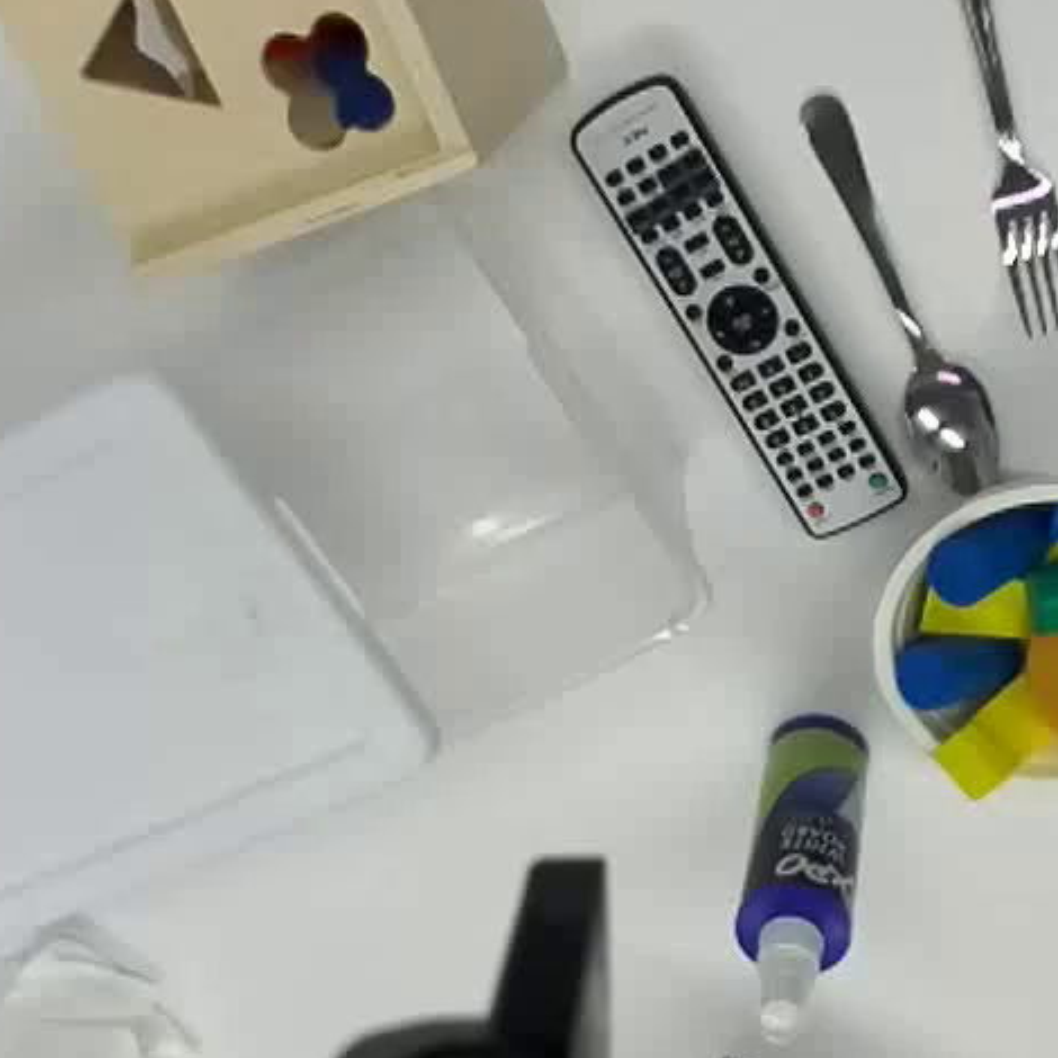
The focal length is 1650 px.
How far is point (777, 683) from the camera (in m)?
0.806
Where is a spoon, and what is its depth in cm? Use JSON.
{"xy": [948, 399], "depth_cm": 70.6}
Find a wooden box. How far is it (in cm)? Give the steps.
Position in the image: (230, 167)
Edge pixels: (39, 95), (543, 95)
Span in pixels = 543 - 39 = 504 px
True span: about 17.5 cm
Distance from the camera = focal length * true span / span in pixels = 1650 * 17.5 / 504 = 57.3 cm
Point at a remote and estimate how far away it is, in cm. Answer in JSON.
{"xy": [739, 307], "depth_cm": 68.4}
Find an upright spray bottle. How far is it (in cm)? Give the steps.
Position in the image: (813, 818)
Edge pixels: (746, 870), (856, 881)
Span in pixels = sqrt((856 - 746)^2 + (881 - 870)^2) = 111 px
True span: about 4.8 cm
Distance from the camera = focal length * true span / span in pixels = 1650 * 4.8 / 111 = 71.4 cm
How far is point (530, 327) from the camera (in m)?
0.680
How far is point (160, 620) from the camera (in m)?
0.616
